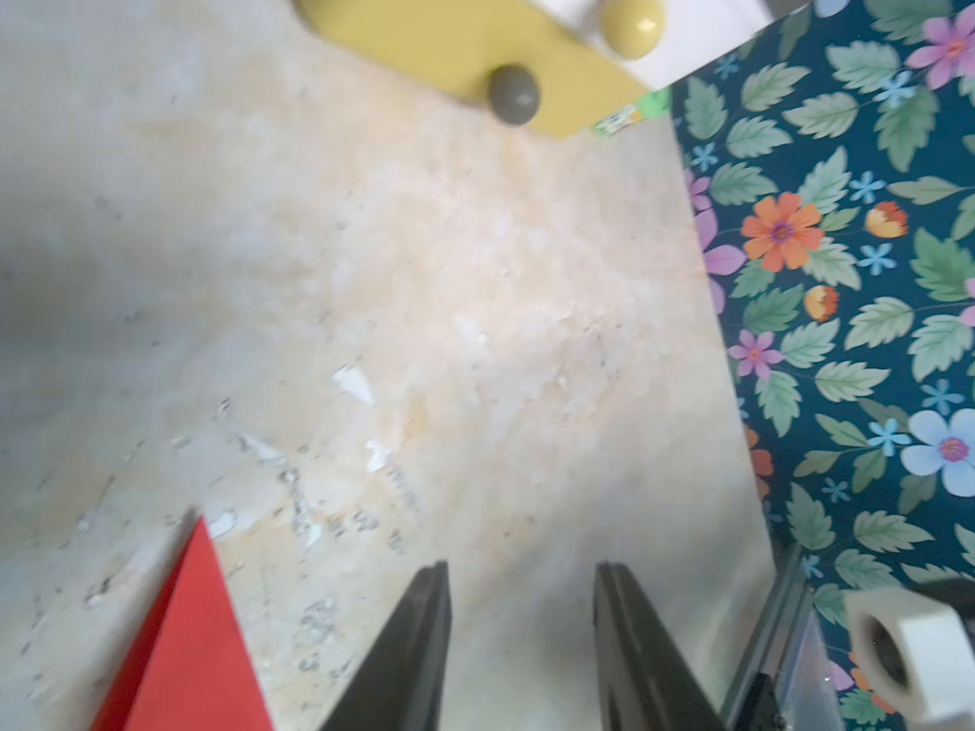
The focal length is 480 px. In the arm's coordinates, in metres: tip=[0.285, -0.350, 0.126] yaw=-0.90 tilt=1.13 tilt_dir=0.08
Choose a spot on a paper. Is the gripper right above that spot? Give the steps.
Paper: at (190, 651)
Going straight down, the gripper lands at: (280, 560)
Offset right in the picture ≈ -0.021 m
Offset up in the picture ≈ -0.022 m
Picture right, in the arm's axes = (cos(yaw), sin(yaw)) = (cos(-0.90), sin(-0.90)) = (0.622, -0.783)
Picture up, in the arm's axes = (-sin(yaw), cos(yaw)) = (0.783, 0.622)
Move = offset right × picture right + offset up × picture up = -0.021 × (0.622, -0.783) + (-0.022) × (0.783, 0.622) = (-0.030, 0.003) m
Target = tip + move = (0.285, -0.350) + (-0.030, 0.003) = (0.255, -0.347) m
Length of the move = √((-0.030)² + 0.003²) = 0.030 m
Lined up (within 0.02 m)? 0.030 ≥ 0.02, so no
